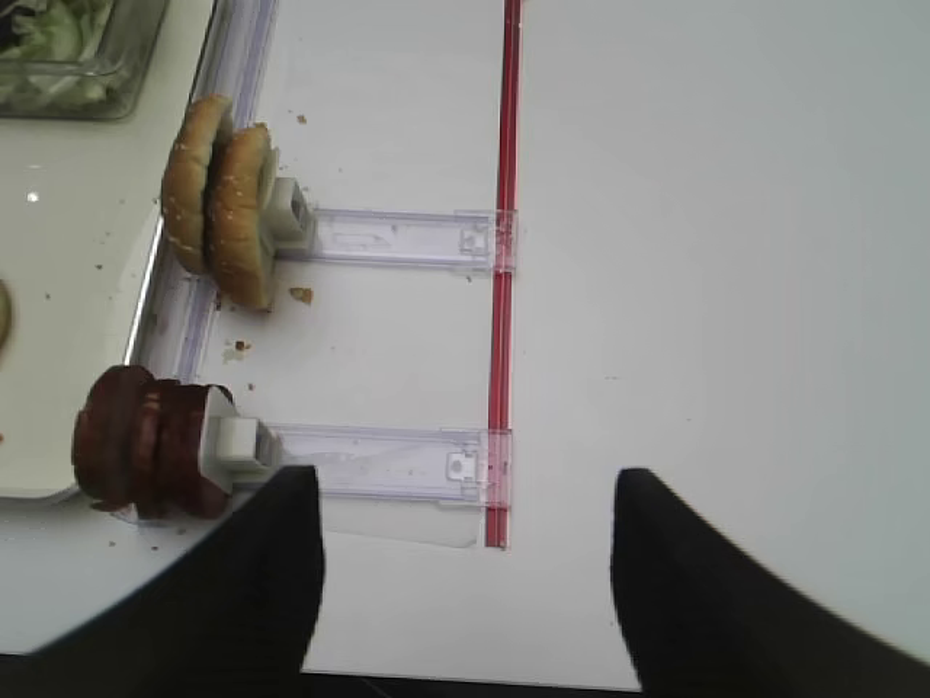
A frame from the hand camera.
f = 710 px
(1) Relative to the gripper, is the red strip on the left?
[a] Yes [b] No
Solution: [b] No
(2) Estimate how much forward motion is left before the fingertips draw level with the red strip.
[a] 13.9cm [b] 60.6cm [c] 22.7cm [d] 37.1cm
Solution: [c] 22.7cm
